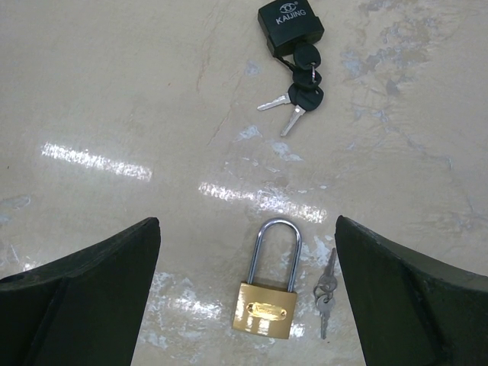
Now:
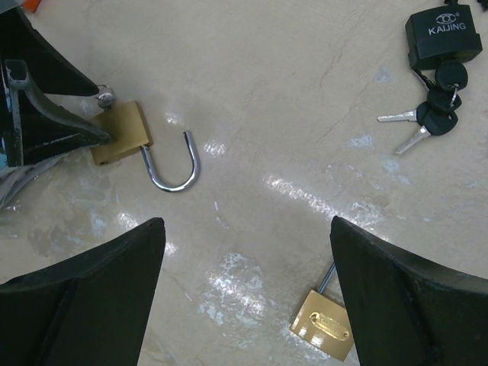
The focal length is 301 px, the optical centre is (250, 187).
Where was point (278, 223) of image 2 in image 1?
[194, 230]
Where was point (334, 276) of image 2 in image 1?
[260, 263]
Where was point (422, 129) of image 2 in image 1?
[297, 108]
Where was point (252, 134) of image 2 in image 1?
[144, 152]
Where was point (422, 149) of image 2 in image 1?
[303, 125]
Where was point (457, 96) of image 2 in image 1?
[316, 73]
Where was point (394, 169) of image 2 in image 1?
[284, 150]
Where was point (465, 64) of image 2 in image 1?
[315, 44]
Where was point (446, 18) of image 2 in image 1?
[288, 7]
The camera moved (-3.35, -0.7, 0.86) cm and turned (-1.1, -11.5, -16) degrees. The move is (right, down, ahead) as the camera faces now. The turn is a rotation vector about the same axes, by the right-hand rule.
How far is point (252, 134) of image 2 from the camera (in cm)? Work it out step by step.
Match in image 1: (144, 152)
Lens distortion: small
Corrected for the turn = (144, 152) rotated by (1.1, 11.5, 16) degrees = (221, 129)
Disparity in x = 221 - 252 = -31 px
Pixels from centre = 221 - 250 = -29 px
Depth = (focal length * move right - pixels from centre * move ahead) / disparity = (301 * (-3.35) - (-29) * 0.86) / (-31) = (-1008.35 - (-24.94)) / (-31) = -983.41 / (-31) = 31.7 cm
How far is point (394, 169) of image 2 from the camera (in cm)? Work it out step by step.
Match in image 1: (284, 150)
Lens distortion: small
Corrected for the turn = (284, 150) rotated by (1.1, 11.5, 16) degrees = (357, 162)
Disparity in x = 357 - 394 = -37 px
Pixels from centre = 357 - 250 = 107 px
Depth = (focal length * move right - pixels from centre * move ahead) / disparity = (301 * (-3.35) - 107 * 0.86) / (-37) = (-1008.35 - 92.02) / (-37) = -1100.37 / (-37) = 29.7 cm
